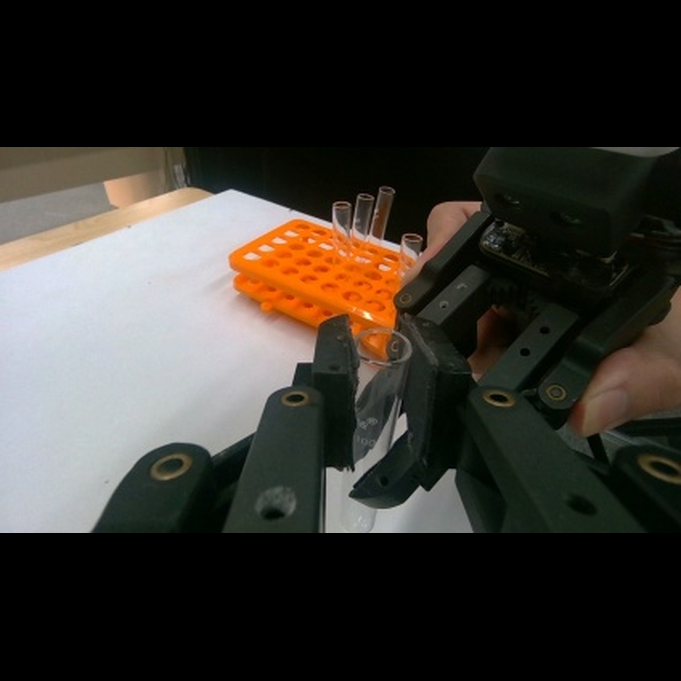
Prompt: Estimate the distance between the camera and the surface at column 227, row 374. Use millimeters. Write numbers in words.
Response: two hundred eighty-eight millimetres

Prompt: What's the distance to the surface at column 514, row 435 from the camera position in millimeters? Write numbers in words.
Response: sixty-one millimetres

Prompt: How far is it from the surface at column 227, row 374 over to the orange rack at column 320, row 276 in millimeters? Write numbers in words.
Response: one hundred twenty-one millimetres

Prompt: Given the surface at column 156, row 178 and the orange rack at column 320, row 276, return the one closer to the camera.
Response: the orange rack at column 320, row 276

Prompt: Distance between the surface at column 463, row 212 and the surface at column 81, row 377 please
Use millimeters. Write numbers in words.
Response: two hundred ninety-four millimetres

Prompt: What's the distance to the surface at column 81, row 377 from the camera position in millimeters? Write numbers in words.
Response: two hundred sixty-nine millimetres

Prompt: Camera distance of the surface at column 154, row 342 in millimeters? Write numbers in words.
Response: three hundred six millimetres

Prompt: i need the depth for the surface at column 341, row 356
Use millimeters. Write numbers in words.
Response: eighty-five millimetres

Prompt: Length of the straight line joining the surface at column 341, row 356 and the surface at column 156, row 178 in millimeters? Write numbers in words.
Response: one thousand nine hundred eighty-two millimetres

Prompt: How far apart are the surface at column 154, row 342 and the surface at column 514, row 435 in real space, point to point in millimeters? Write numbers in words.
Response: three hundred twelve millimetres

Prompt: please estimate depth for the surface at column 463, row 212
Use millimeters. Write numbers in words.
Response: one hundred sixty-one millimetres

